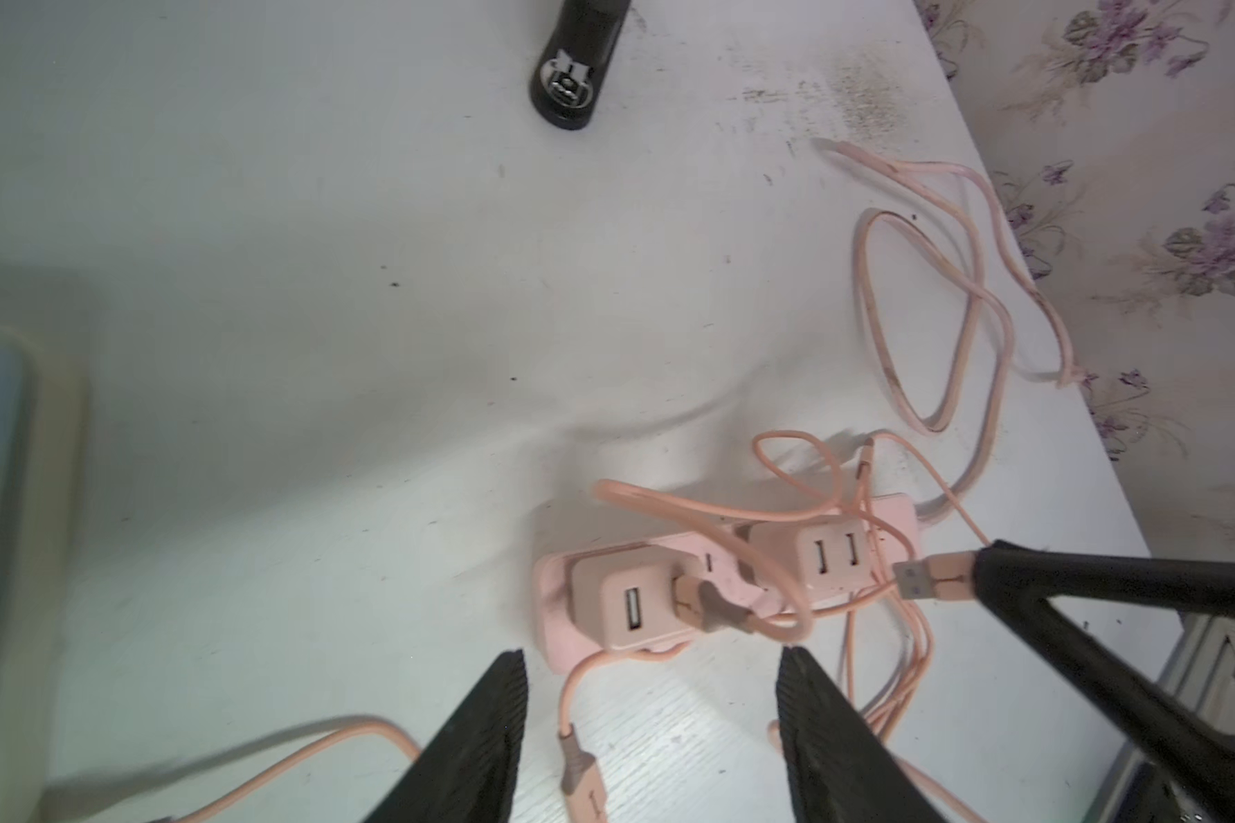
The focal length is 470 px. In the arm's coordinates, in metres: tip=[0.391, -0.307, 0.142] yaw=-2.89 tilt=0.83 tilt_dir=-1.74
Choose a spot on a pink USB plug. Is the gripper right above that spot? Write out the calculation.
Pink USB plug: pixel (932, 576)
Spot straight below the gripper: (550, 612)
Offset right in the image ≈ 0.115 m
Offset up in the image ≈ 0.014 m
Image right, in the arm's axes = (cos(yaw), sin(yaw)) = (cos(-2.89), sin(-2.89)) = (-0.969, -0.249)
Image up, in the arm's axes = (-sin(yaw), cos(yaw)) = (0.249, -0.969)
Move = offset right · image right + offset up · image up = 0.115 · (-0.969, -0.249) + 0.014 · (0.249, -0.969) = (-0.108, -0.042) m
Goal = tip + move = (0.391, -0.307) + (-0.108, -0.042) = (0.283, -0.349) m
Distance to move = √((-0.108)² + (-0.042)²) = 0.116 m
Lined up (within 0.02 m)? 0.116 ≥ 0.02, so no
